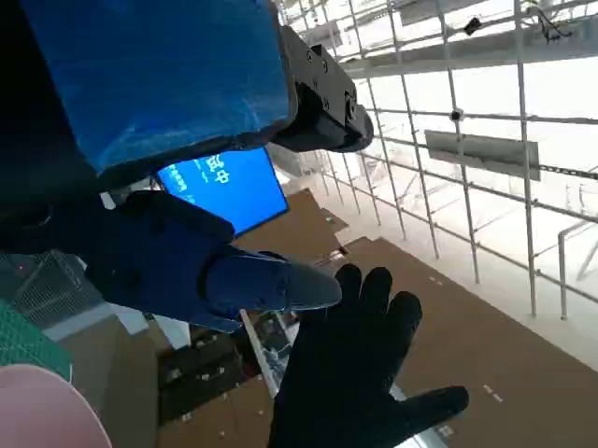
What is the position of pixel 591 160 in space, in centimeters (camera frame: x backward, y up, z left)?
(-255.5, 46.8, -207.2)

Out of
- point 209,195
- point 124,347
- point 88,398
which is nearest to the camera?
point 209,195

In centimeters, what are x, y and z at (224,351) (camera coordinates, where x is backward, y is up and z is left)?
(-328.4, -112.4, 65.7)

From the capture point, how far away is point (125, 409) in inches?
93.92

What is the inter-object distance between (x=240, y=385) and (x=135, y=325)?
2005 millimetres

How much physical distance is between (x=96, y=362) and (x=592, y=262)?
12.095ft

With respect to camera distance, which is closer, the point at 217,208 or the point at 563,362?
the point at 217,208

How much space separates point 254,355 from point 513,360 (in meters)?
1.996

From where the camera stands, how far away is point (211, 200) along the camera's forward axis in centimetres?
116.8

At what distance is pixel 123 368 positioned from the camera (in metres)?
2.625

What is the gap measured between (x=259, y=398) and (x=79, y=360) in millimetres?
1273

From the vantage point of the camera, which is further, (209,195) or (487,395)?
(487,395)

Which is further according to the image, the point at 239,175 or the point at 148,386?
the point at 148,386

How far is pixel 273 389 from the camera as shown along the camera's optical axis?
280.0 centimetres

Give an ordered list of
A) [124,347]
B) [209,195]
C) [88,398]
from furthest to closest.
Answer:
[124,347]
[88,398]
[209,195]

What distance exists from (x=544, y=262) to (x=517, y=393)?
1390 millimetres

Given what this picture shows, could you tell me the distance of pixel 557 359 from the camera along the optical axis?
246.9 cm

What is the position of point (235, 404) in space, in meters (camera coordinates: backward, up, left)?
(-2.729, -1.336, 0.463)

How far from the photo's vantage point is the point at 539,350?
2.555 m

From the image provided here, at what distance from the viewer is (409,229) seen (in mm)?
4602

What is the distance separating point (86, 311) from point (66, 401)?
4.009ft

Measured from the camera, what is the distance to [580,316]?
2.829 meters

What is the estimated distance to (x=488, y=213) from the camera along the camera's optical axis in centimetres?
361.9
